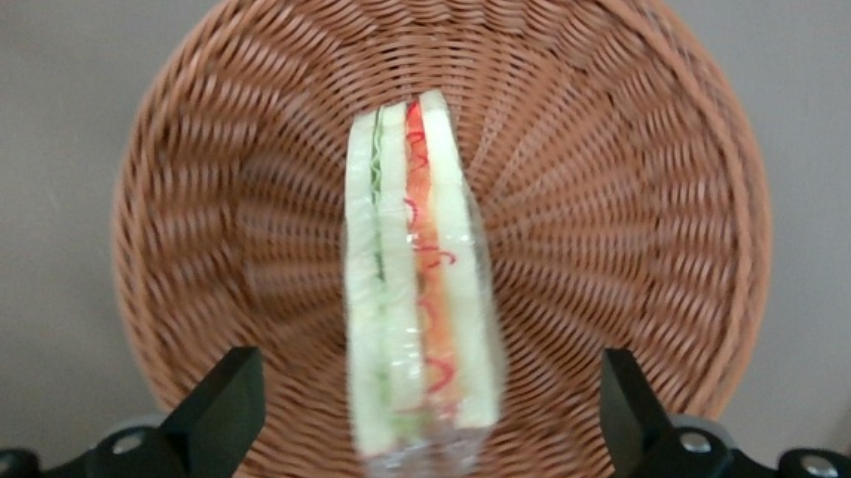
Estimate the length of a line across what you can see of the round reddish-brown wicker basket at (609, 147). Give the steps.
Real span ~ 28.7 cm
Edges: (115, 221), (768, 221)
Span in pixels = 768 - 115 = 653 px
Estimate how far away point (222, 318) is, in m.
0.289
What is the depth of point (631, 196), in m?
0.295
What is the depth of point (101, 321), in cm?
31.3
